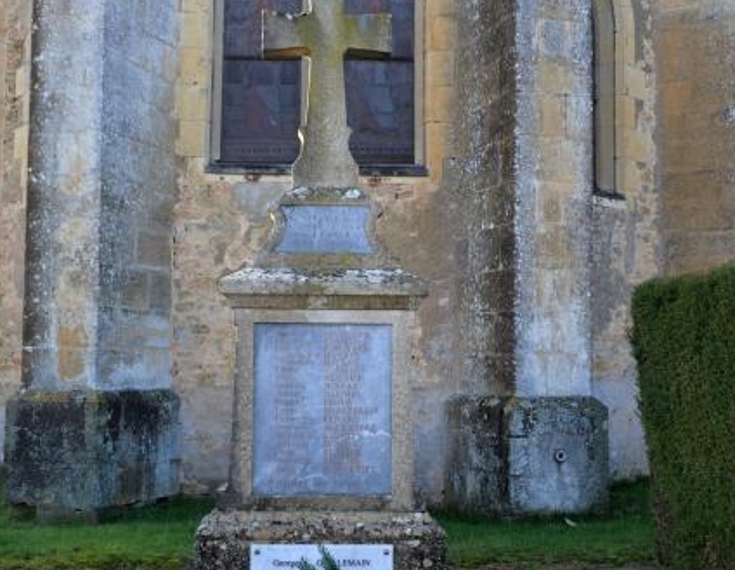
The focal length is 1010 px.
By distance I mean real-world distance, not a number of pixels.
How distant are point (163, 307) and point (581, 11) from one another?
4.75 metres

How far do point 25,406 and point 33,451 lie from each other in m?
0.39

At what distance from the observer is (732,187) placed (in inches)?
432

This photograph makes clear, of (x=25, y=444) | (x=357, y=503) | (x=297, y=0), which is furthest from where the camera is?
(x=297, y=0)

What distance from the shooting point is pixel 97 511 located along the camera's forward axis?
8329mm

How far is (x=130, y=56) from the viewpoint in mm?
9146

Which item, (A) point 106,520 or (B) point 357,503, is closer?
(B) point 357,503

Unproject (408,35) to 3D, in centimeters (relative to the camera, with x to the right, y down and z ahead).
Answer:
(41, -253, 1028)

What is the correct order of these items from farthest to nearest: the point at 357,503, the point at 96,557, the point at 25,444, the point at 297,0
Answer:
the point at 297,0
the point at 25,444
the point at 96,557
the point at 357,503

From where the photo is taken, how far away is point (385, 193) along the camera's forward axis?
9933mm

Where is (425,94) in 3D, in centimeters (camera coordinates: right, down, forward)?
(58, -189, 1004)

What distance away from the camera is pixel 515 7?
902cm

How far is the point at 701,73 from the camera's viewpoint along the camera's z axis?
11.2 metres

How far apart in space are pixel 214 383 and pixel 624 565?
4.36 meters

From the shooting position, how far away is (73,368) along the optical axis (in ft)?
28.1

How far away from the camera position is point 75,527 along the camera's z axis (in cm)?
818

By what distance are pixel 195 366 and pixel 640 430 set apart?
15.8 ft

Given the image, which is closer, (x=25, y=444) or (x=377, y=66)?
(x=25, y=444)

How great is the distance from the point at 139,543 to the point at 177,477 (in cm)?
184

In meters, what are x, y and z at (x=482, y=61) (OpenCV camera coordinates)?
(1.08, -2.09, 9.46)

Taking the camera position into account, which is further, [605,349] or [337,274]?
[605,349]

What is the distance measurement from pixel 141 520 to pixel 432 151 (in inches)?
175

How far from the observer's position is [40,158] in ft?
28.8
